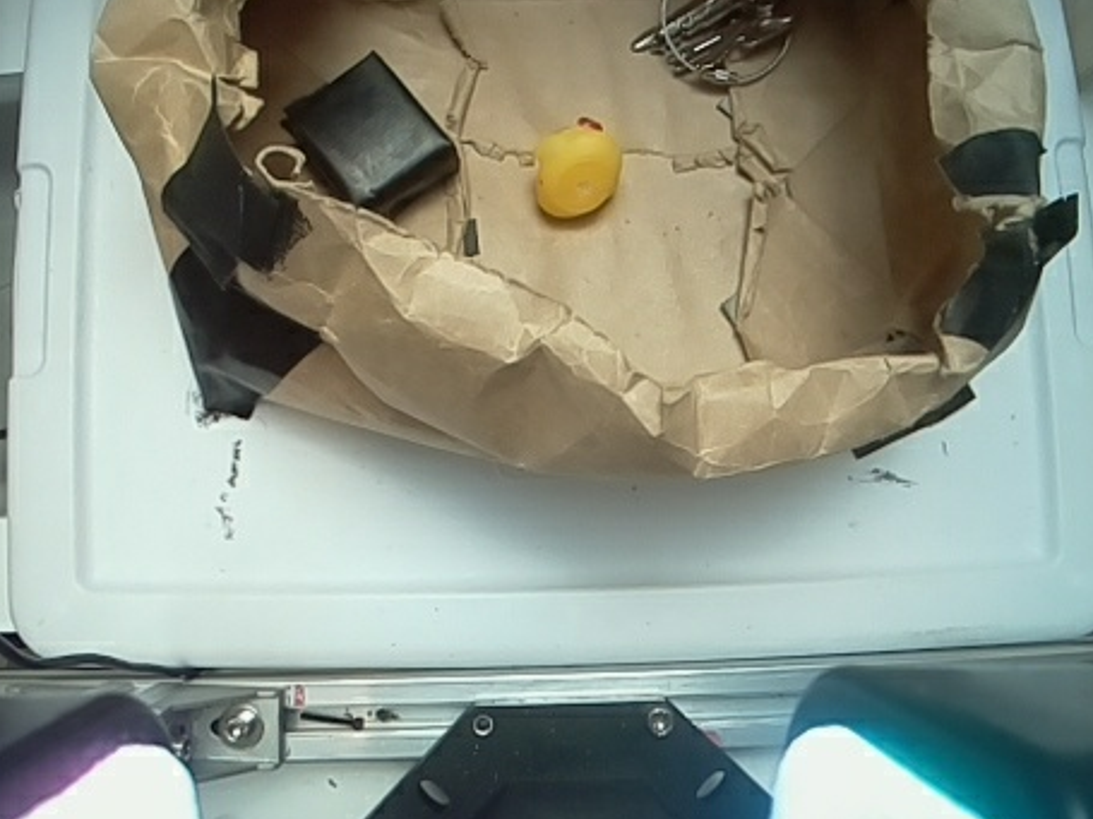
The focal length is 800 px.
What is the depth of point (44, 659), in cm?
28.8
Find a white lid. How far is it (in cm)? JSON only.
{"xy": [572, 546], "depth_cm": 28.4}
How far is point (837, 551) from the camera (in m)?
0.281
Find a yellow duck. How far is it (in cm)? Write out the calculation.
Position in the image: (577, 169)
Edges: (577, 121), (577, 219)
Size in the image = 219 − 121 = 98 px
True size ≈ 3.4 cm
Distance from the camera = focal length × true size / size in the image = 800 × 3.4 / 98 = 27.8 cm
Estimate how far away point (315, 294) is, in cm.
19.6
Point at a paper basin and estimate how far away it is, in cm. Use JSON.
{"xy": [522, 351], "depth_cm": 17.9}
